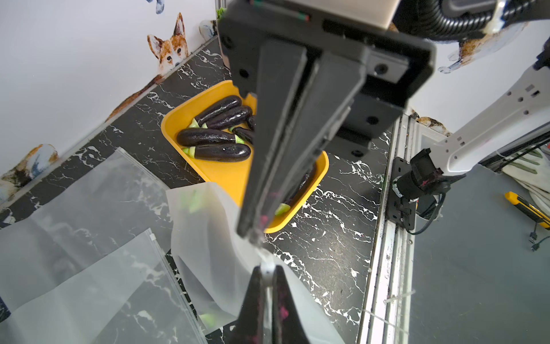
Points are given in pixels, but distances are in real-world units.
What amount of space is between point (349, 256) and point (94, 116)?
0.678m

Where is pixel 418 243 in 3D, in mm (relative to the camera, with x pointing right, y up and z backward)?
(362, -172, -464)

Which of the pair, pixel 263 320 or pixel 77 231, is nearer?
pixel 263 320

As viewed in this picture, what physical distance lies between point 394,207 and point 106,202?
660 millimetres

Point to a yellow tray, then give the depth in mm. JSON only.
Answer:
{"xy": [226, 175], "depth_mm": 459}

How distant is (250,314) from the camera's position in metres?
0.066

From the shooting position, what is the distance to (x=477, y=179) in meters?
0.589

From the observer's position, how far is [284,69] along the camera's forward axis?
7.9 cm

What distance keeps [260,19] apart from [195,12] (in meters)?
0.704

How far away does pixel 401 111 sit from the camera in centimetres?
9.4

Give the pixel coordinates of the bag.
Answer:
(208, 238)

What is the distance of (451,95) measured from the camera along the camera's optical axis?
58.4 cm

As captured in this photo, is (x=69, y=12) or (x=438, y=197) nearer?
(x=69, y=12)

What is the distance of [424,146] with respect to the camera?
621mm

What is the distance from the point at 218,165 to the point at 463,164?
1.634ft

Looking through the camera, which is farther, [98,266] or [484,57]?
[484,57]

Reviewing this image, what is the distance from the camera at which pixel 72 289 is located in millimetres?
325

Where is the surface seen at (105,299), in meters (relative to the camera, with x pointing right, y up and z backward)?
(-0.278, -0.210, -0.326)

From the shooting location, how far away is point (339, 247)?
1.414ft
